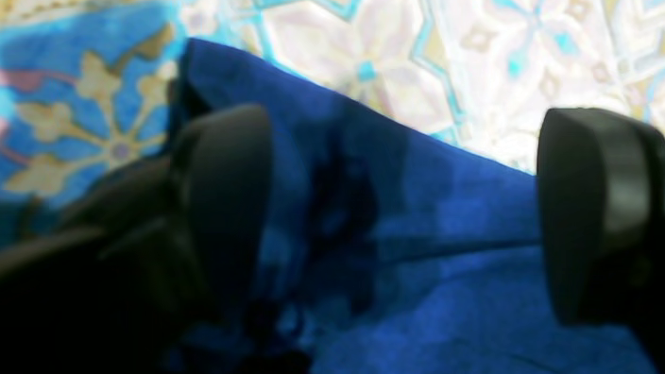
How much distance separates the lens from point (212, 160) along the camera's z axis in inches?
3.46

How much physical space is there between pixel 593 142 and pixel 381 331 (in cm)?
13.7

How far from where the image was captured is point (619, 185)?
0.069m

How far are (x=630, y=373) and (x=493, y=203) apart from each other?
0.106m

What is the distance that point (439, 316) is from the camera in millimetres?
201

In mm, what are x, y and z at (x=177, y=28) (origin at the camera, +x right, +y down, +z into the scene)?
(-51, -54, 183)

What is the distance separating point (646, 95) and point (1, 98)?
10.70 inches

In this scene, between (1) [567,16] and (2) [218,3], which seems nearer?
(2) [218,3]

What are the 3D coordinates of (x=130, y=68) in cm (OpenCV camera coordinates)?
(-6.4, -3.9, 17.9)

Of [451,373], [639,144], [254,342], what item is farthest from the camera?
[451,373]

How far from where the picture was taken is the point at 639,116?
0.797 ft

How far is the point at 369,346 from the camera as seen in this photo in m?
0.191

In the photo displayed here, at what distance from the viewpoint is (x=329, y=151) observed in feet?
0.615

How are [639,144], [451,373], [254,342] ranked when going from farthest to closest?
[451,373]
[254,342]
[639,144]

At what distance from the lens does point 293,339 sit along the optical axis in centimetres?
16.8

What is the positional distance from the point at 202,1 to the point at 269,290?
0.101 m

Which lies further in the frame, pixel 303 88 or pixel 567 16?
pixel 567 16

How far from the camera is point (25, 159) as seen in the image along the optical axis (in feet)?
0.560

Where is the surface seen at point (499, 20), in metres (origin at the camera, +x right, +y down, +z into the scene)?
(0.074, -0.075, 0.219)

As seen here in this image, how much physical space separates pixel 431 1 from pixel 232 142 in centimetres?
14.7

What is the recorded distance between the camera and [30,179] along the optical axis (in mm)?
171

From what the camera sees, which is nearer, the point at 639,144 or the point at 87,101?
the point at 639,144

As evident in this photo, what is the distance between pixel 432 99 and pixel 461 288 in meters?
0.078
